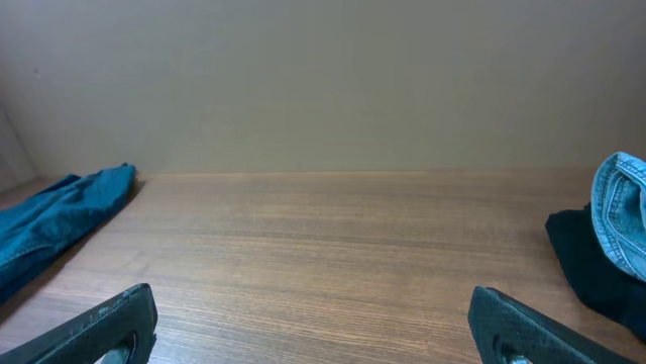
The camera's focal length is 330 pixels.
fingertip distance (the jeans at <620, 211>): 331 mm.
